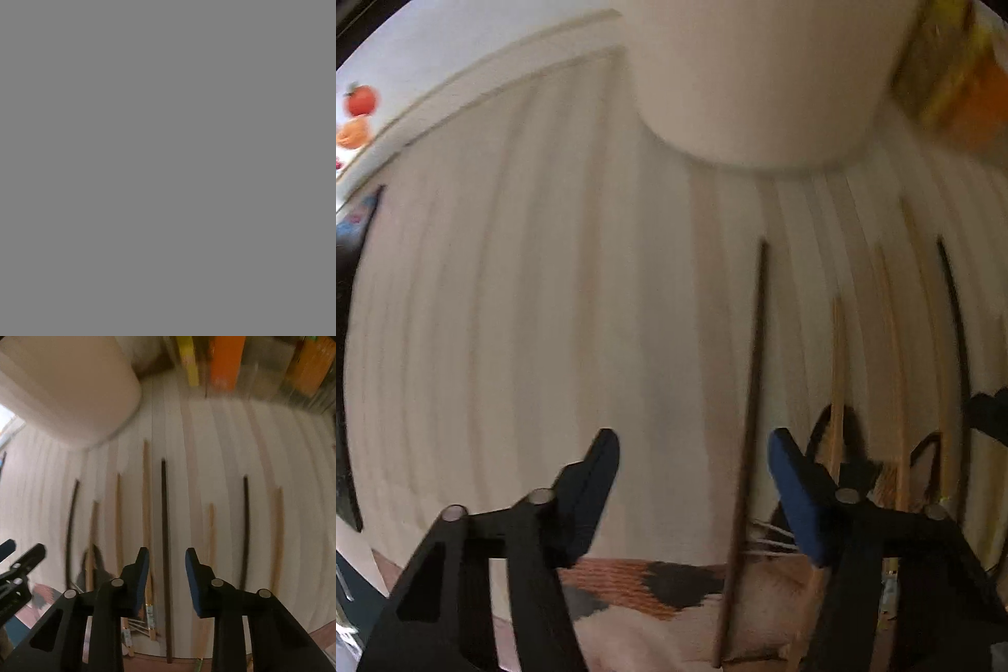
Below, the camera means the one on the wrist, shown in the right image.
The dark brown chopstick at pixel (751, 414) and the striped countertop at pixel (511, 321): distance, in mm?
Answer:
125
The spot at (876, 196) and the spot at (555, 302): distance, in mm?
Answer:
175
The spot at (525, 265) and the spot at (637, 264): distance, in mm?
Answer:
64
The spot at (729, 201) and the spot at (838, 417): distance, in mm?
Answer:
111
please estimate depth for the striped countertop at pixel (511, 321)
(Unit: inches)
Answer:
5.9
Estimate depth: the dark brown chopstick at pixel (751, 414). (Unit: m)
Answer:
0.122
